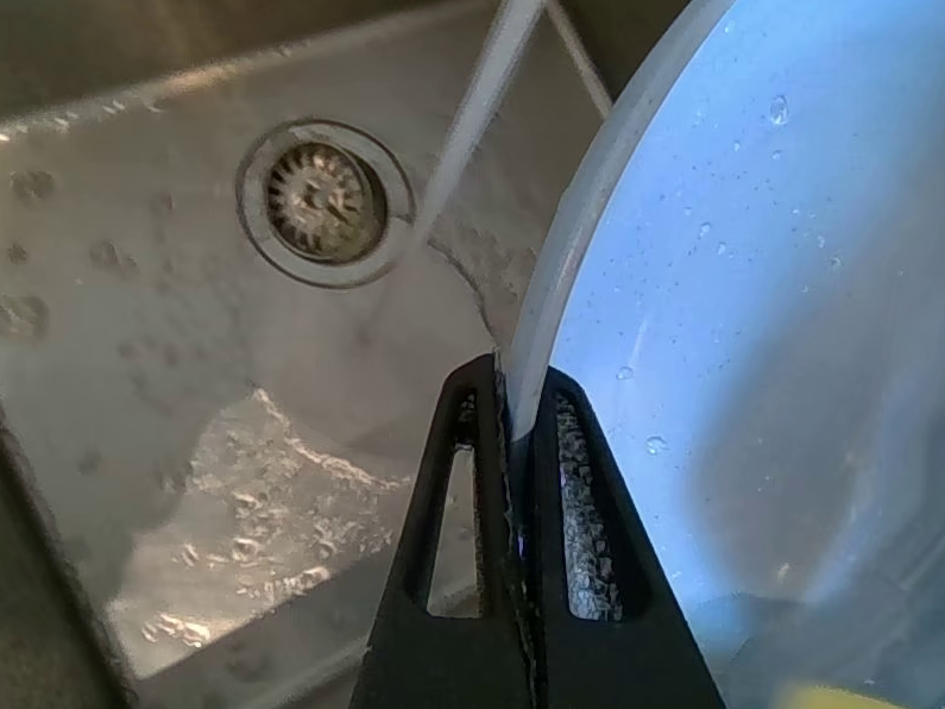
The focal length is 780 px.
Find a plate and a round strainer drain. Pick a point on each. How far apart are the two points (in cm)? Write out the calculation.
Plate: at (854, 339), depth ≈ 18.1 cm
Round strainer drain: at (325, 204), depth ≈ 51.7 cm
Offset across the image ≈ 21.0 cm
Depth offset = 51.7 − 18.1 = 33.6 cm
Straight-line distance = √(offset across the image² + depth offset²) = √(21.0² + 33.6²) = 39.6 cm
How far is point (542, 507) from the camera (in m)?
0.101
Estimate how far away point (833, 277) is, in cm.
17.1
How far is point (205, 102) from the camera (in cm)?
50.0
